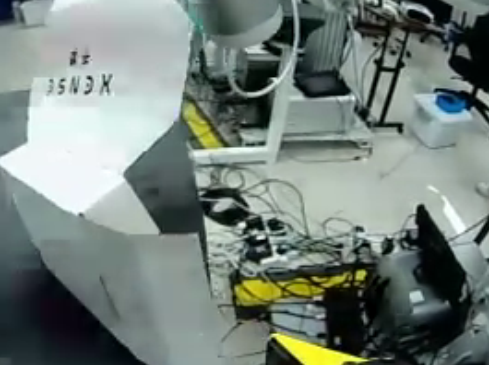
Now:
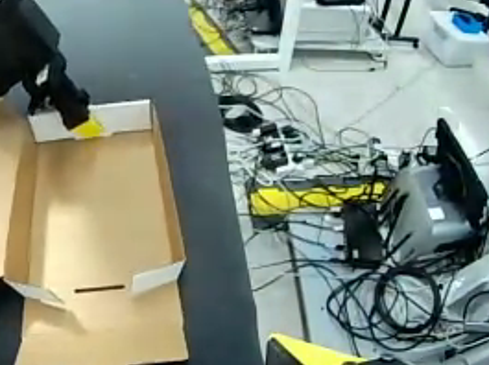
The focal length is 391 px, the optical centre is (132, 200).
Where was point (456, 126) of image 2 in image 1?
[440, 207]
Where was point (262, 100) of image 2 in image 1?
[249, 193]
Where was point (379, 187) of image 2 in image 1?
[361, 273]
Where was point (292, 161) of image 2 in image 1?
[276, 253]
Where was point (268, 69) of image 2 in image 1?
[256, 161]
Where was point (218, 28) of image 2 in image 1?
[209, 121]
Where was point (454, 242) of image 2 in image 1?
[435, 321]
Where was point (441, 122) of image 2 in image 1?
[421, 208]
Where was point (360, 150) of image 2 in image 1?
[344, 239]
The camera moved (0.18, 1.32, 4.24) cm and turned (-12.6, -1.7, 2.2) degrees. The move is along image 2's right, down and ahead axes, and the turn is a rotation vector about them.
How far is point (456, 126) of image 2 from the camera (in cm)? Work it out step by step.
Match in image 1: (440, 207)
Lens distortion: too large to triangulate
Estimated depth: about 75.8 cm
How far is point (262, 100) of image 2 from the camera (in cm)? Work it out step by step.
Match in image 1: (249, 193)
Lens distortion: too large to triangulate
Estimated depth: about 156.1 cm
